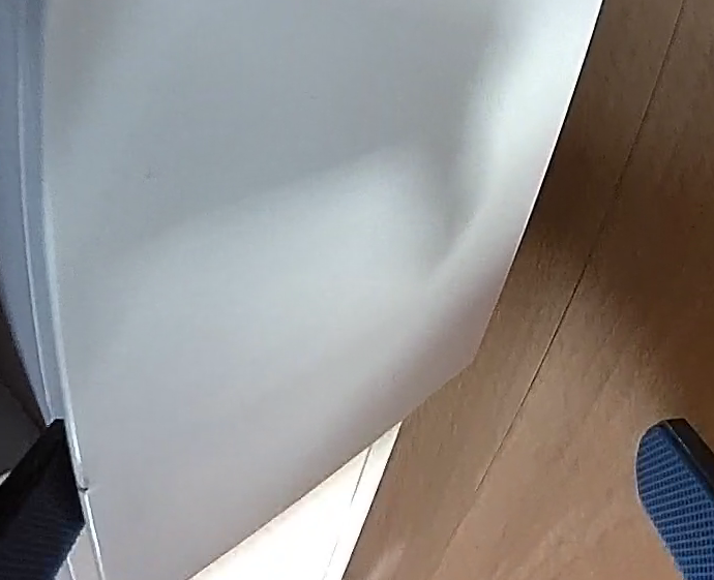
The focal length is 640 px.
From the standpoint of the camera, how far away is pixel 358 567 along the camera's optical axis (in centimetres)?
56.7

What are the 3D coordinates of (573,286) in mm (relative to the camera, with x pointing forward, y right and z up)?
(325, 115, 0)

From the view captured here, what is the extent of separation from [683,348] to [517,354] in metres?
0.100

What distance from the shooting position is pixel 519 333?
35.8cm

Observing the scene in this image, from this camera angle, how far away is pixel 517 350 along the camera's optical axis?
364 millimetres

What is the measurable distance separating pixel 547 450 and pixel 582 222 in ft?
0.495

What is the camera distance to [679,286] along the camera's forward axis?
28.6cm

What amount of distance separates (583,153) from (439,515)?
299mm

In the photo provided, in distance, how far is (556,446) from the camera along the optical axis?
0.371 meters

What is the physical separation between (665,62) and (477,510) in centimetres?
32.7

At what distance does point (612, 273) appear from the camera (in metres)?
0.308

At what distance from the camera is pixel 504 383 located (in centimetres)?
37.9

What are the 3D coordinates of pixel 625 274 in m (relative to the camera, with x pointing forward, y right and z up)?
(0.303, 0.136, 0.006)

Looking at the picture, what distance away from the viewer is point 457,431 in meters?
0.419

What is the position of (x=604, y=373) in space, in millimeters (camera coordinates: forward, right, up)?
(331, 136, -48)

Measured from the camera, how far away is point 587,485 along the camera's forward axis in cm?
36.8
